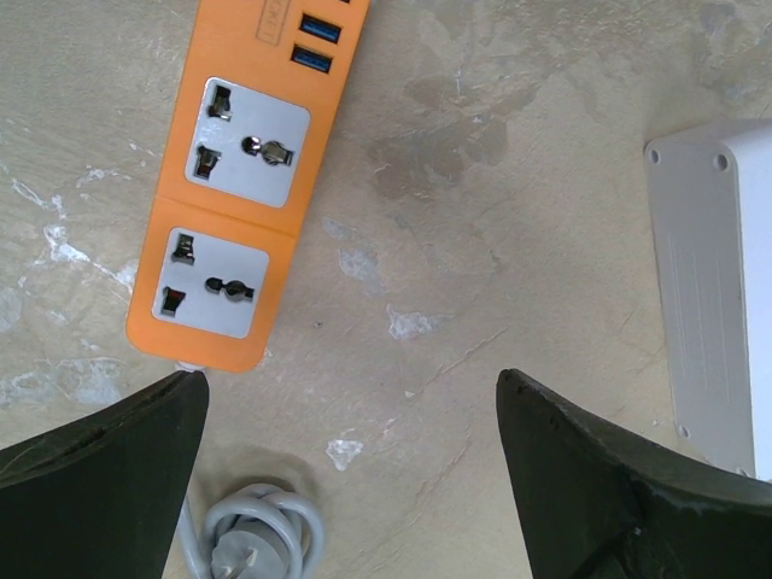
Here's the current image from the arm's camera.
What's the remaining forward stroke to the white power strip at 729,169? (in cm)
7.4 centimetres
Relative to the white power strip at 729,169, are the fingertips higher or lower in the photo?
lower
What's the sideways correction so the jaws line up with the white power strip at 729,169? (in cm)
right: 13.3 centimetres
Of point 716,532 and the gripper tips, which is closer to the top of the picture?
the gripper tips
